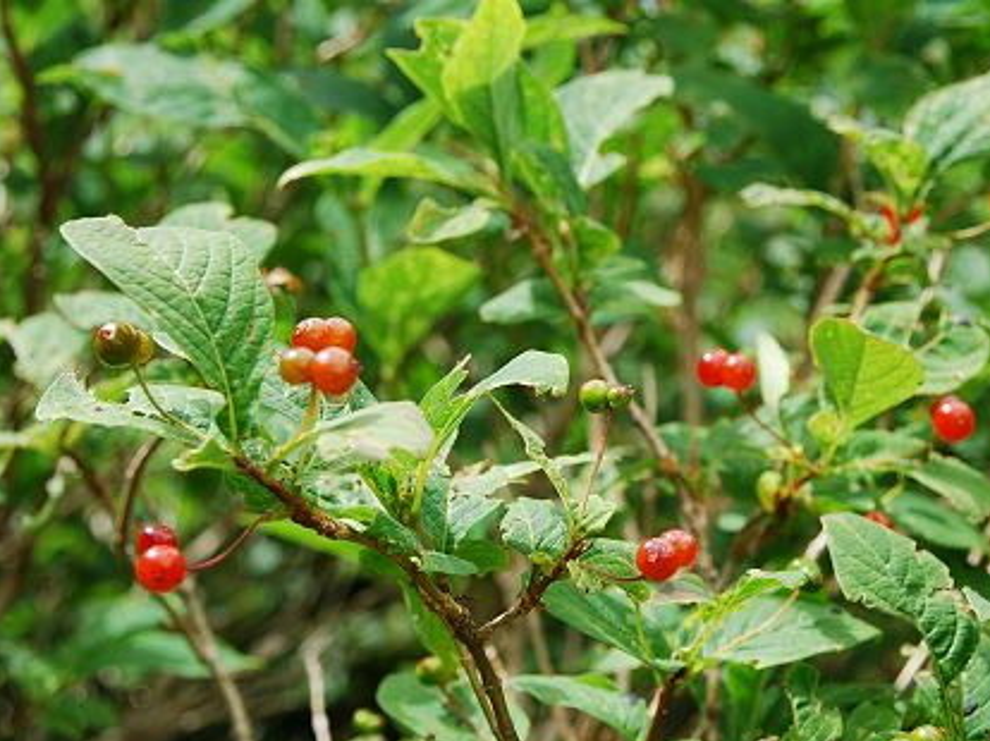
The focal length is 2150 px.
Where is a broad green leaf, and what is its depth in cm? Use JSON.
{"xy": [192, 299], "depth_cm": 57.7}
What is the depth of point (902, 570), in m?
0.645
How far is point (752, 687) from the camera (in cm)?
72.8
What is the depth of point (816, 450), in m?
0.746
